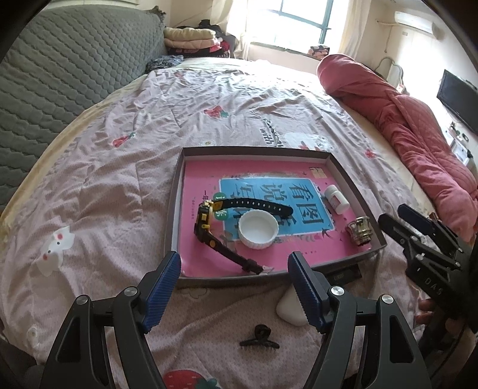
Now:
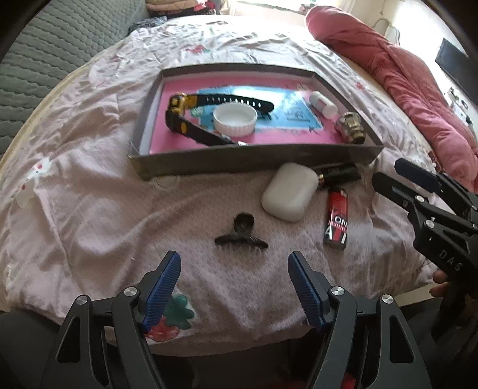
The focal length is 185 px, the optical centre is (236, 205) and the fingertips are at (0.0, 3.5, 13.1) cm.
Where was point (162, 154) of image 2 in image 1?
[197, 280]
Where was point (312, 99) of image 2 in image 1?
[327, 193]
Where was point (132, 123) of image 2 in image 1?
[156, 215]
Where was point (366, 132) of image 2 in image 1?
[373, 230]
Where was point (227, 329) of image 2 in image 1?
out of view
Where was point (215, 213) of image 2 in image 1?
[240, 321]
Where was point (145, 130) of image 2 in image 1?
[173, 232]
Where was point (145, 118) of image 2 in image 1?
[172, 218]
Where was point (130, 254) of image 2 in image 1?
[173, 353]
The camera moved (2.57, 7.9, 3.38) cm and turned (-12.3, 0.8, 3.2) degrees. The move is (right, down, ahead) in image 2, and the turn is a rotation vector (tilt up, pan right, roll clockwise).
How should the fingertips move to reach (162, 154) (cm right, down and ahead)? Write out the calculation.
Match in image 1: (197, 280)
Lens distortion: too large to triangulate
Estimated depth ≈ 14.3 cm
Right of the camera ≈ -6.2 cm
Down from the camera ≈ -4.3 cm
From the fingertips = (right, down, depth) - fingertips = (-6.2, -4.3, 14.3) - (0.0, 3.5, 13.1) = (-6.2, -7.8, 1.2) cm
Between the fingers? no
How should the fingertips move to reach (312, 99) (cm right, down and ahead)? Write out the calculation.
Match in image 1: (327, 193)
Lens distortion: too large to triangulate
Estimated depth ≈ 23.7 cm
Right of the camera ≈ 11.9 cm
Down from the camera ≈ -16.6 cm
From the fingertips = (right, down, depth) - fingertips = (11.9, -16.6, 23.7) - (0.0, 3.5, 13.1) = (11.9, -20.1, 10.6) cm
Between the fingers? no
